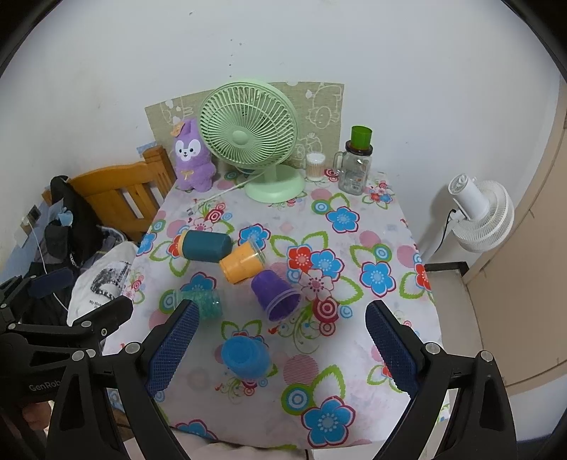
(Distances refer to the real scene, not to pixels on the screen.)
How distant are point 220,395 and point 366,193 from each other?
1.991ft

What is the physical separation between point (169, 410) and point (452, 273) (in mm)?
1651

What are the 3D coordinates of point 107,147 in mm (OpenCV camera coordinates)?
(-671, -366, 577)

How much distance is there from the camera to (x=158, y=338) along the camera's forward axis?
0.255 ft

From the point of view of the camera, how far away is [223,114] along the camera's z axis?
0.36 m

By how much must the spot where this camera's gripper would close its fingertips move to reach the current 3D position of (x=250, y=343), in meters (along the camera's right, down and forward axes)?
(-0.045, 0.105, 0.151)

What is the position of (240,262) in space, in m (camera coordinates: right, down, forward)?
(-0.076, 0.037, 0.398)

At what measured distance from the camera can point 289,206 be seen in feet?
1.86

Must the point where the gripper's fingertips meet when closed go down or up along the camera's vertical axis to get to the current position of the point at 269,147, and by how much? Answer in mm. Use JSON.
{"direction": "up", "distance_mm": 228}

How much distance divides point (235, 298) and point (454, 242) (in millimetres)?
1236

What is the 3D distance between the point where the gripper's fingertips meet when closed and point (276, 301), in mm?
208

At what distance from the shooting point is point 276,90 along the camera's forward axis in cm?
33.5

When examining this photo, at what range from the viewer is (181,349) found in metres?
0.09

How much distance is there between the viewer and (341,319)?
1.220 ft

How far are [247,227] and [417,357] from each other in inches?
19.38

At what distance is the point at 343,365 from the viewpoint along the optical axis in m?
0.32

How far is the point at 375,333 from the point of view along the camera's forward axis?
0.328 feet

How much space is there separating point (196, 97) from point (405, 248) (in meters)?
0.70

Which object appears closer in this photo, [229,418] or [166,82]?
[229,418]

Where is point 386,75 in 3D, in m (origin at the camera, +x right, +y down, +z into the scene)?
(0.291, -0.462, 0.421)

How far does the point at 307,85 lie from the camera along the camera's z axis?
47.7cm

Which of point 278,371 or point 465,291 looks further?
point 465,291

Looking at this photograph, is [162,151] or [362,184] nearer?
[362,184]

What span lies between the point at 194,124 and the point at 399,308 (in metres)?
0.70

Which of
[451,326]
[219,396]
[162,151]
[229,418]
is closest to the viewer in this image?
[229,418]

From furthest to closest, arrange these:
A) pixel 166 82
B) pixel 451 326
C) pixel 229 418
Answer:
pixel 451 326
pixel 166 82
pixel 229 418

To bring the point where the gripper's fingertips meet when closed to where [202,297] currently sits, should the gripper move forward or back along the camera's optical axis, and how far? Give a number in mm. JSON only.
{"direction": "forward", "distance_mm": 224}
